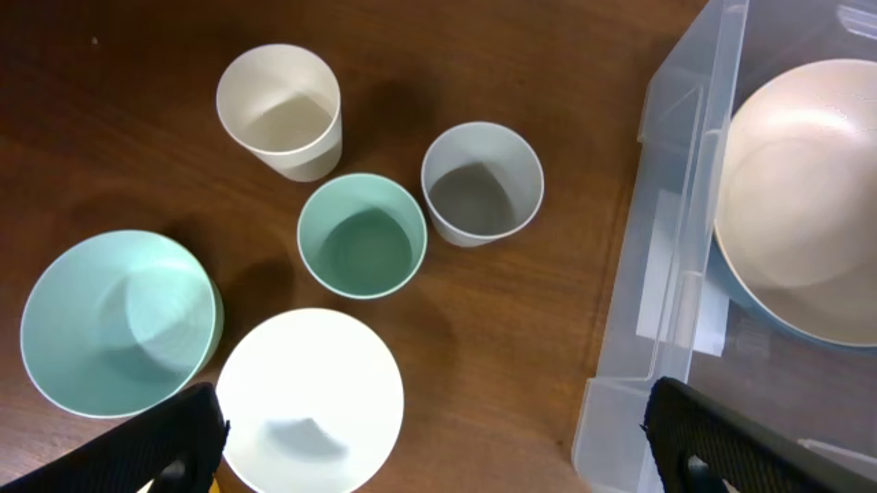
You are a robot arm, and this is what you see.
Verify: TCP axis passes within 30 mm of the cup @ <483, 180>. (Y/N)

N

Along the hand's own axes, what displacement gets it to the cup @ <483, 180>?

34 mm to the right; 35 mm down; 271 mm forward

